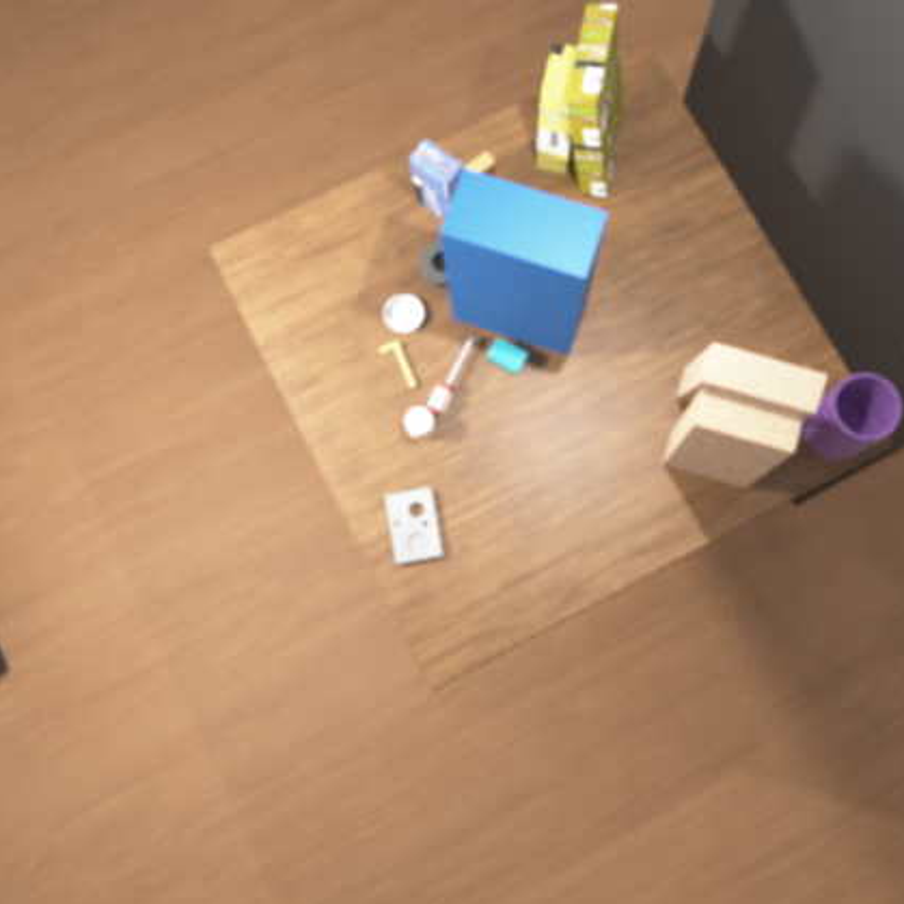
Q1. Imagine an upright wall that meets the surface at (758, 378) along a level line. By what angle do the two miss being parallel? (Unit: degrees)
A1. 77°

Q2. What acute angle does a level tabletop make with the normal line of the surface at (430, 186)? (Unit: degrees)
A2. 1°

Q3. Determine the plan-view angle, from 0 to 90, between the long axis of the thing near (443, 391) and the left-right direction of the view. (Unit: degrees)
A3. 63°

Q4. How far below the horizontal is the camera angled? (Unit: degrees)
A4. 76°

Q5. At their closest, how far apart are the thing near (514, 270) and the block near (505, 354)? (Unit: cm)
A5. 1.3 cm

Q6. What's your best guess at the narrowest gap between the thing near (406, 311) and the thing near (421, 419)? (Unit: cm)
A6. 12.5 cm

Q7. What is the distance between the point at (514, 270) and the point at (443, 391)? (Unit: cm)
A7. 24.0 cm

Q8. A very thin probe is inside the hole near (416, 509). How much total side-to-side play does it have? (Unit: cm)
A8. 2.3 cm

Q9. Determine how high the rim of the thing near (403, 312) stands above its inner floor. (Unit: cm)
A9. 0.7 cm

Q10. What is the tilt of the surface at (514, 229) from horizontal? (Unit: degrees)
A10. 0°

